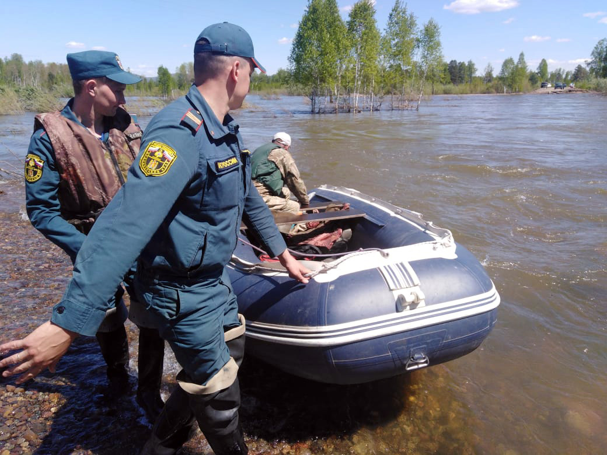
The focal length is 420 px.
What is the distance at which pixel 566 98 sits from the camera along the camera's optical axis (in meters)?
43.5

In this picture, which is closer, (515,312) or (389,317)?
(389,317)

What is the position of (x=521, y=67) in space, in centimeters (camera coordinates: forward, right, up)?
(6838, 3556, 2614)

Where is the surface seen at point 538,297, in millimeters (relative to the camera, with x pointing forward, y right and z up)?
(4465, 2503, -749)

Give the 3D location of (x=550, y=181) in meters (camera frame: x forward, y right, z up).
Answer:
(9.32, 5.50, 1.03)

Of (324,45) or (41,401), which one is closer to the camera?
(41,401)

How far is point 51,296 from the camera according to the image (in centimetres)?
377

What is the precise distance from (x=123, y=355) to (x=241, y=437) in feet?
3.55

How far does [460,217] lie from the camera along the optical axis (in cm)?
712

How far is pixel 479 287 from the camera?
8.29 ft

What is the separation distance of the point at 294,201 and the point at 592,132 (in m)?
17.1

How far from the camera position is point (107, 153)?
2088mm

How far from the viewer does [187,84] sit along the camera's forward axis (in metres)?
61.1

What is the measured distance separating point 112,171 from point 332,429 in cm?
195

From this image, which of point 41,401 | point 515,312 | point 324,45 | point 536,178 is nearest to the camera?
point 41,401

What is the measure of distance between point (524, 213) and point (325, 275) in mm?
6101

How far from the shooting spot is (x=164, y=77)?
51219 millimetres

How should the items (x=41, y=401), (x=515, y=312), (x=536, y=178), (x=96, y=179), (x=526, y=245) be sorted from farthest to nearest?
(x=536, y=178) → (x=526, y=245) → (x=515, y=312) → (x=41, y=401) → (x=96, y=179)

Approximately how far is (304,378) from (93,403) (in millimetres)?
1282

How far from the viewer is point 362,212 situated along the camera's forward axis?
412cm

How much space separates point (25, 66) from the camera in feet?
221

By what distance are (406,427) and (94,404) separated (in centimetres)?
191

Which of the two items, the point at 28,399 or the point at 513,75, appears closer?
the point at 28,399
